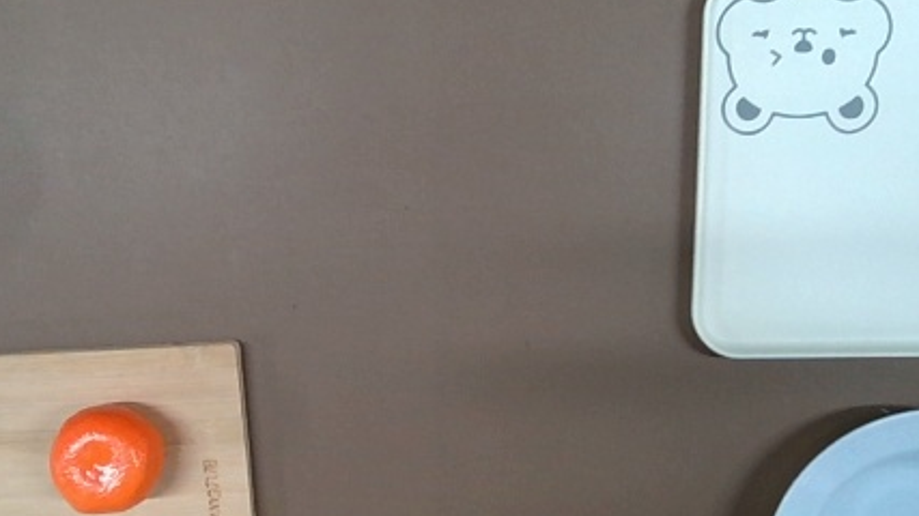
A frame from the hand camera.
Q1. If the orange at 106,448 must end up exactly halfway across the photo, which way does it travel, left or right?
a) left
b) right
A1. b) right

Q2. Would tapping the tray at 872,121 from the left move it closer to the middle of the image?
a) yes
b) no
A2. b) no

